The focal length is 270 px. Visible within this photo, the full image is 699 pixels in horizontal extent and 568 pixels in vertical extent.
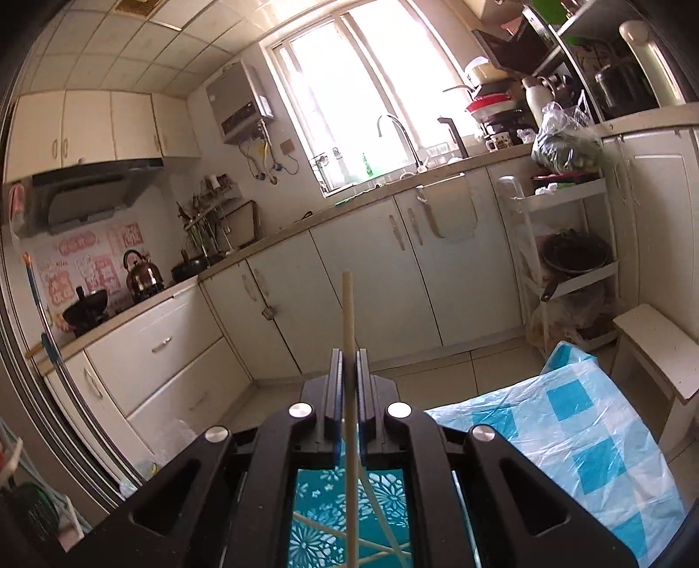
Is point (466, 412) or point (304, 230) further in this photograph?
point (304, 230)

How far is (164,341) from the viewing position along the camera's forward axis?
1042 millimetres

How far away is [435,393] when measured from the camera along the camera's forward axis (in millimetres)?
963

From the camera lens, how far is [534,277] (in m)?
0.747

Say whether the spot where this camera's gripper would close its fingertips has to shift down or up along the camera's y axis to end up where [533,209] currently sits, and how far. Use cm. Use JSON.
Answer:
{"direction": "up", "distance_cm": 26.9}

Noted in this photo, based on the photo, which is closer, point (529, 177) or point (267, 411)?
point (529, 177)

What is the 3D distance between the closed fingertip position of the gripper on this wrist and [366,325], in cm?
104.8

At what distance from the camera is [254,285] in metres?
1.244

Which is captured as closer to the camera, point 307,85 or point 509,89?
point 509,89

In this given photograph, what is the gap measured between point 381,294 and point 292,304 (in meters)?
0.419

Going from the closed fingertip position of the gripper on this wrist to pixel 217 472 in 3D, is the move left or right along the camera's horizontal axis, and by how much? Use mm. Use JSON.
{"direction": "left", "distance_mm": 36}

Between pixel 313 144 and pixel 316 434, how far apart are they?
5.761ft

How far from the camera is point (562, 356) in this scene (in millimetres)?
413

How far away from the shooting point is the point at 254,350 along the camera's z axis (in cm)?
140.1

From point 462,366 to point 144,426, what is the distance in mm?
1398

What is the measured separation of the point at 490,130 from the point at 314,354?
1477 mm

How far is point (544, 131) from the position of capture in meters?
0.549

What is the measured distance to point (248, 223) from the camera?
1.634m

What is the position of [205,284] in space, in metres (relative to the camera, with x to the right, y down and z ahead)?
(-0.799, -0.047, 1.331)

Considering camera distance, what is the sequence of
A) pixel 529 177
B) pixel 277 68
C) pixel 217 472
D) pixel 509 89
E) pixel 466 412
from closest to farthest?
pixel 217 472
pixel 466 412
pixel 529 177
pixel 509 89
pixel 277 68

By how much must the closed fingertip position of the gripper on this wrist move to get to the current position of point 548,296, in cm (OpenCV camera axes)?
(55.9, -2.7, 47.6)

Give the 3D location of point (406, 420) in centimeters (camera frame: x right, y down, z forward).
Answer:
(1.7, 3.9, 7.5)

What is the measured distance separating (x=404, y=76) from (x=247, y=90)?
3.202ft

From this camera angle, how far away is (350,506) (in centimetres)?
8.8

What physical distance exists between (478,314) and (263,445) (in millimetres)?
1107

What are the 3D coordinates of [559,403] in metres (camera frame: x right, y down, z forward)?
(0.273, 0.144, 0.247)

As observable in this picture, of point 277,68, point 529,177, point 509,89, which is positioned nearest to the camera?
point 529,177
